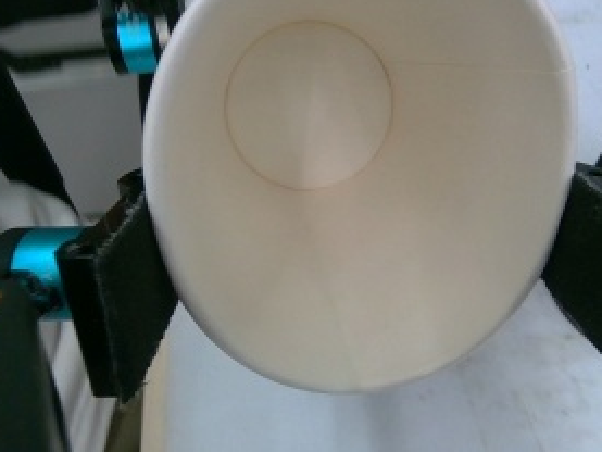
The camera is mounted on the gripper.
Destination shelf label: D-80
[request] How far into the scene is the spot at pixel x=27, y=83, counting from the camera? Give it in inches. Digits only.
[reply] 55.4
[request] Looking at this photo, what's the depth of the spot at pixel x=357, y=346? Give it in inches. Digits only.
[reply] 3.9
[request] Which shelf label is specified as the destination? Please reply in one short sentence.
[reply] The specified destination shelf label is D-80.
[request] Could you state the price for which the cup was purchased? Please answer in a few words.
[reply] The photo cannot show that.
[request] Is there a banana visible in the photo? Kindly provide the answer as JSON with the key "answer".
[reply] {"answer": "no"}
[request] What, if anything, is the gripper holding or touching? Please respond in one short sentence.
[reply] The gripper is holding a white cup between its jaws.
